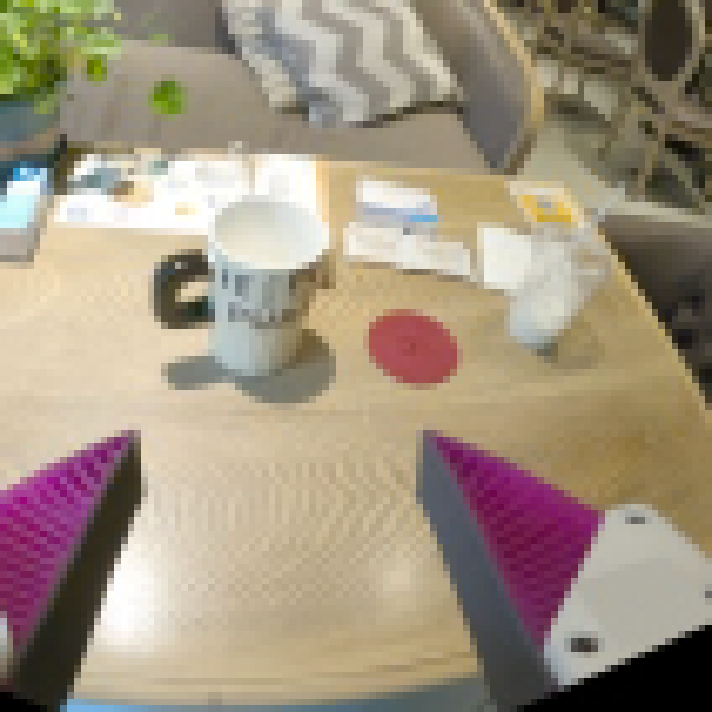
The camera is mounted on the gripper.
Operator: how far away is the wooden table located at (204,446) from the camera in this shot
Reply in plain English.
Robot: From the viewpoint of this photo, the wooden table located at (204,446) is 44.1 cm away.
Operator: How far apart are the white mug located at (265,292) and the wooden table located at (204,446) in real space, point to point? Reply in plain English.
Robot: Straight-line distance, the white mug located at (265,292) to the wooden table located at (204,446): 13.1 cm.
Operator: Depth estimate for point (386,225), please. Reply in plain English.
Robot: The photo places point (386,225) at a depth of 66.5 cm.
